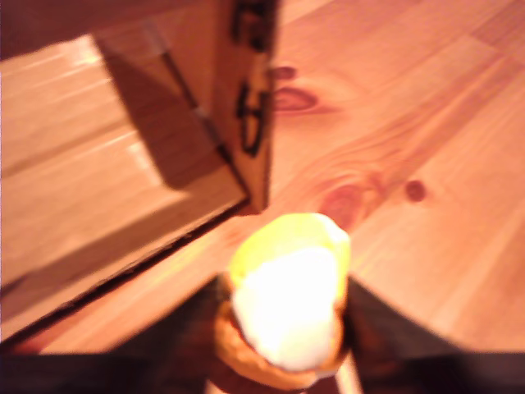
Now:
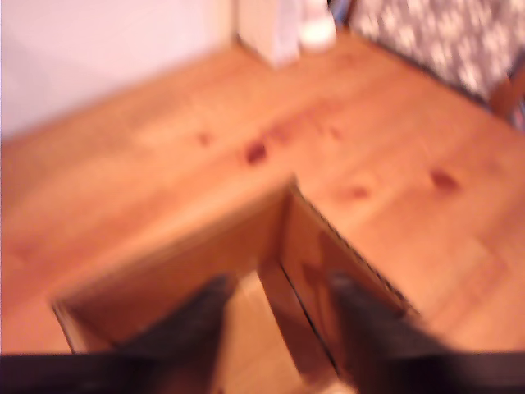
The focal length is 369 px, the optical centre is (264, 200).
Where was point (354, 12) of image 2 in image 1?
out of view
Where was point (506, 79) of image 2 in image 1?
out of view
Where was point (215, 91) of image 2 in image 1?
out of view
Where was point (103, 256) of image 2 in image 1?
out of view
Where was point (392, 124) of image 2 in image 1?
out of view
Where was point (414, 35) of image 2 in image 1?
out of view
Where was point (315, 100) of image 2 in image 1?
out of view
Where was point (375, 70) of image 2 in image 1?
out of view
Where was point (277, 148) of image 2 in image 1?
out of view
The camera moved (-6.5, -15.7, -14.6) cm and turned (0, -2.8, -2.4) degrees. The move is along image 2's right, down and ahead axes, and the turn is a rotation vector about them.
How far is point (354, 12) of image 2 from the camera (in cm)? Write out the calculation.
Match in image 1: out of view, so can't triangulate
Depth by eye ≈ 61.8 cm
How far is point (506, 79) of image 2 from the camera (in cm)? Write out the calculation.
Match in image 1: out of view, so can't triangulate
Depth by eye ≈ 51.6 cm
